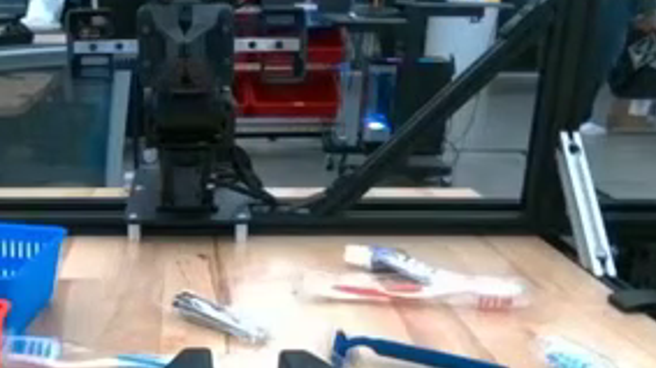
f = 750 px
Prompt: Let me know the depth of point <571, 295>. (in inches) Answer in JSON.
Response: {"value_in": 26.3}

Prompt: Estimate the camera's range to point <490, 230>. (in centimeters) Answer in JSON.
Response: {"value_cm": 81.9}

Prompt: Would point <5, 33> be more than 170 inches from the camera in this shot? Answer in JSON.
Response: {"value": false}

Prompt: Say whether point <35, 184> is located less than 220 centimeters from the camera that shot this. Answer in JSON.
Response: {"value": true}

